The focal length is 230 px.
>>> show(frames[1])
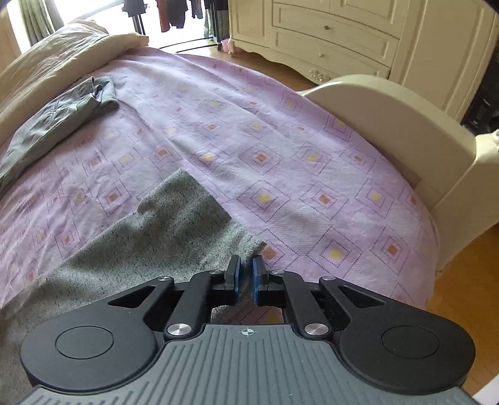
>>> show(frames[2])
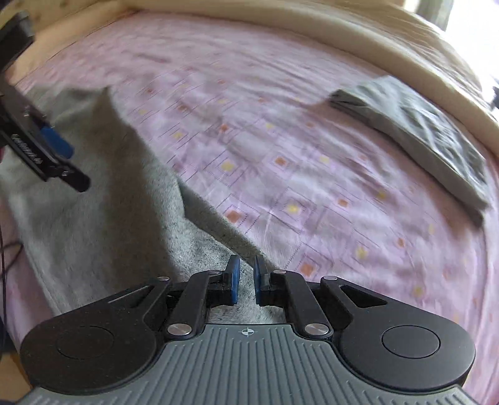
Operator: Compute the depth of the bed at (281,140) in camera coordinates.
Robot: 27.0 cm.
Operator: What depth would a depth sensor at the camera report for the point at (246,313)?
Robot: 14.9 cm.
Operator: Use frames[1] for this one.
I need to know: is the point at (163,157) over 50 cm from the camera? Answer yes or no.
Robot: No.
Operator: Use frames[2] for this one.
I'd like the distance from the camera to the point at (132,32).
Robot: 49.1 cm.
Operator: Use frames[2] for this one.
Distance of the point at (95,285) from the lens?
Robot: 16.5 cm.
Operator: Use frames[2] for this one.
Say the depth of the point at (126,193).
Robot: 20.3 cm.
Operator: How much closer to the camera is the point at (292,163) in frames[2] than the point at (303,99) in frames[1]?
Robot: 4.5 cm.
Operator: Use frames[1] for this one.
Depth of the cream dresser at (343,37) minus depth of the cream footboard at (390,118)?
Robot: 73.6 cm.
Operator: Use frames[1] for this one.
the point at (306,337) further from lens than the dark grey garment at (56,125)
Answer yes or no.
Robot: No.
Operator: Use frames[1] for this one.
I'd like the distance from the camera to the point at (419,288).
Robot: 17.6 cm.
